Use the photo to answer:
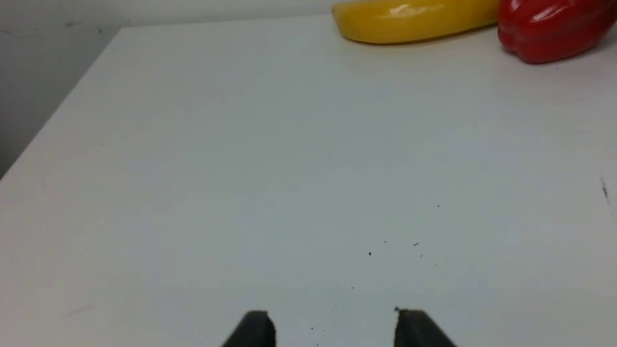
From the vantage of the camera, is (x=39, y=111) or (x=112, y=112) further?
(x=39, y=111)

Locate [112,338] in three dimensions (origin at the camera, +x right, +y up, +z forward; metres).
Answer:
(-0.096, -0.081, 0.289)

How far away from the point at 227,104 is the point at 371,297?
0.22 meters

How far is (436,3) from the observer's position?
47.2 cm

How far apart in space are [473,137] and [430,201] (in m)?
0.07

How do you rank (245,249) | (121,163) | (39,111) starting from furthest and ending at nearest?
(39,111), (121,163), (245,249)

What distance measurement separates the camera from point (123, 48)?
0.55 meters

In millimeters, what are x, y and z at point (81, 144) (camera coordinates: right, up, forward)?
(-162, 21, 432)

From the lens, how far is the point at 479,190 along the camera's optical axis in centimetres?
34.3

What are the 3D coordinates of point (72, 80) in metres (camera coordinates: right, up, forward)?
(-0.243, 0.095, 0.627)

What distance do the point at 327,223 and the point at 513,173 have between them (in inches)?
4.55

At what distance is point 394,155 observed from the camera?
37.9cm

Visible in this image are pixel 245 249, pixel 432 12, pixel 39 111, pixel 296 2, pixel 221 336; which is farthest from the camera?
pixel 39 111

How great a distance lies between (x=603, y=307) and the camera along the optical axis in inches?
10.57

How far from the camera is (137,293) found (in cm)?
31.1

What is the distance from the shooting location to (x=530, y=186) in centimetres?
34.0

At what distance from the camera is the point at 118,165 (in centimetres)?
40.6

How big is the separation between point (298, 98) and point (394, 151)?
10.0cm

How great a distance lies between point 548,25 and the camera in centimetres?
41.8

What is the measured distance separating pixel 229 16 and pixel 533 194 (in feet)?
1.14

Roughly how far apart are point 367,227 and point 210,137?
0.482ft

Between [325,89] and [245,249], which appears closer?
[245,249]

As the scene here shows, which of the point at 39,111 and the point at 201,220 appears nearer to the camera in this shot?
the point at 201,220
